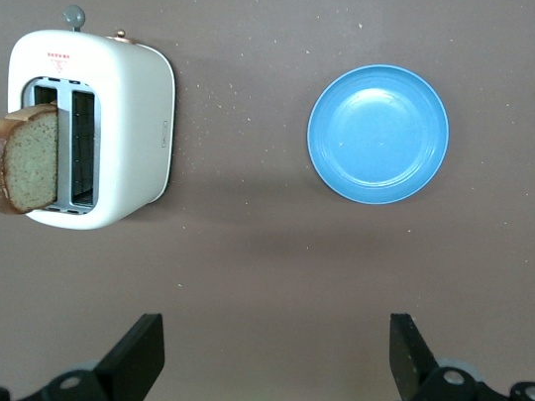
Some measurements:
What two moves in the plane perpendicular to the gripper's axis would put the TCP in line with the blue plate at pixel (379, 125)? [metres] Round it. 0.12 m to the right and 0.10 m up
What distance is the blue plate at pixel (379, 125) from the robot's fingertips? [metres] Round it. Roughly 0.43 m
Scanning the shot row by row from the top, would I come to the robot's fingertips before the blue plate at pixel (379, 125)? No
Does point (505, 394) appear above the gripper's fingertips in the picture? No
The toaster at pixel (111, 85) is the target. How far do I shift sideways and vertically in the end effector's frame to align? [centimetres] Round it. 19 cm to the left and 14 cm up
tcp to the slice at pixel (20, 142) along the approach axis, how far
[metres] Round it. Roughly 0.21 m
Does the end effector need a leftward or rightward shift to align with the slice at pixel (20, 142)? Left
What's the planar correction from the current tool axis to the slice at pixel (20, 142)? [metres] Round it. 0.26 m to the left and 0.08 m up
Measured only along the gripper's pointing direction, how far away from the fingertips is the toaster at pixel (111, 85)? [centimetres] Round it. Roughly 26 cm
